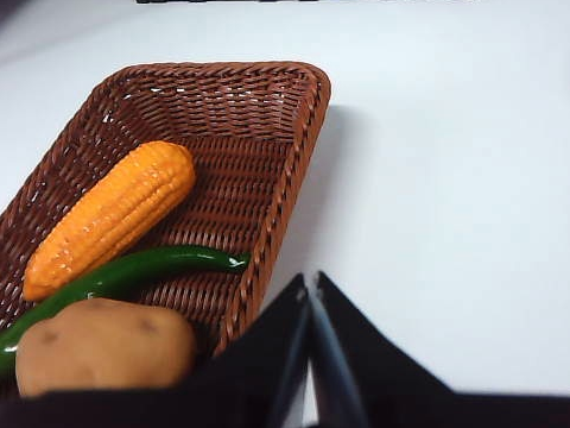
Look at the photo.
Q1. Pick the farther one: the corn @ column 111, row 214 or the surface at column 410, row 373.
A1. the corn @ column 111, row 214

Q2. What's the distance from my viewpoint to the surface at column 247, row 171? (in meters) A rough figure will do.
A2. 0.42 m

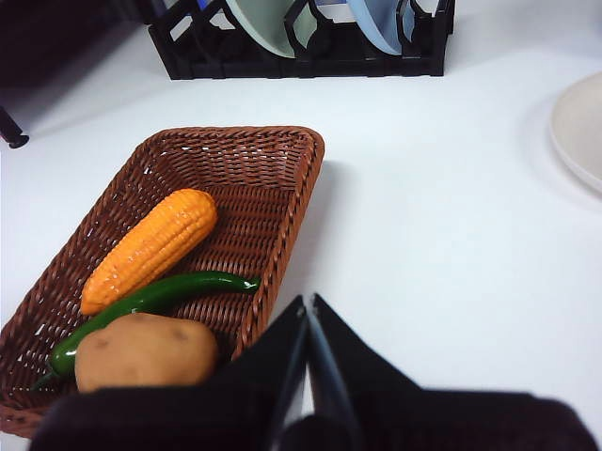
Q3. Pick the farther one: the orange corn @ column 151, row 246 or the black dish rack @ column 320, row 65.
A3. the black dish rack

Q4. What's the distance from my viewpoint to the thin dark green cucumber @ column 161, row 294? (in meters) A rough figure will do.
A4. 0.34 m

